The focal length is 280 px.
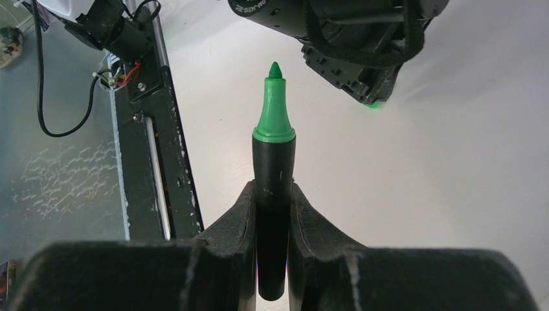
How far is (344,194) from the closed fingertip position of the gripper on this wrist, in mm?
196

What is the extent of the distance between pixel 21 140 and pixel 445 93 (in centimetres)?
77.4

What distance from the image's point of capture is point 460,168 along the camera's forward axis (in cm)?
29.1

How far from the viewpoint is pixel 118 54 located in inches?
18.71

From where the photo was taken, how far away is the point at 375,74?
23.3 cm

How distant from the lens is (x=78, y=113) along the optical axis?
0.536 metres

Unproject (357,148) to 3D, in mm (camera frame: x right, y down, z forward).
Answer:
(97, -8, 334)

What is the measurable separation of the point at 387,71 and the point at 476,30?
18.5 centimetres

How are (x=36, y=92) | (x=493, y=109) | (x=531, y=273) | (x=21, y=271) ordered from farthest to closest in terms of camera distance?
(x=36, y=92) → (x=21, y=271) → (x=493, y=109) → (x=531, y=273)

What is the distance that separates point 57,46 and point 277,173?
0.767m

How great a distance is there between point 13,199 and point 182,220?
40.6cm

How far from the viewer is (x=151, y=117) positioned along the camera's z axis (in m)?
0.469

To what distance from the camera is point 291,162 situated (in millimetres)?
105

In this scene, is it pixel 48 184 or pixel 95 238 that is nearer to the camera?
pixel 95 238

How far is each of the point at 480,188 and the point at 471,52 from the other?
15.7 cm

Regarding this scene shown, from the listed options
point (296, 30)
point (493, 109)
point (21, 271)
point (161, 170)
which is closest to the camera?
point (296, 30)

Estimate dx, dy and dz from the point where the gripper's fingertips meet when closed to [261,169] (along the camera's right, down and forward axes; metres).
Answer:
(-0.004, -0.012, -0.046)

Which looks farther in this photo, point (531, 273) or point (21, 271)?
point (21, 271)

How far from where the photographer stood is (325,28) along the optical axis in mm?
183

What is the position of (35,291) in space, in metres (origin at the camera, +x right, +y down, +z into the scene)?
(-0.027, 0.015, 0.030)

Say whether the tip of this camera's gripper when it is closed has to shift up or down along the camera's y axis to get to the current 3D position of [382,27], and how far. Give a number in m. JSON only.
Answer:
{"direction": "up", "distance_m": 0.112}

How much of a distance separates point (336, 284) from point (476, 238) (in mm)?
301

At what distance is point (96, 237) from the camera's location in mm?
438

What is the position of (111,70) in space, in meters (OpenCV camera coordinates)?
(-0.319, -0.164, 0.532)

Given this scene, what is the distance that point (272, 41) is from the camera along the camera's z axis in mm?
421

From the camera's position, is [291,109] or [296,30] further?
[291,109]

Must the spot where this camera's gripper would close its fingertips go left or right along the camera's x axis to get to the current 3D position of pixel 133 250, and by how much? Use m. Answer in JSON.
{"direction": "left", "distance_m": 0.016}
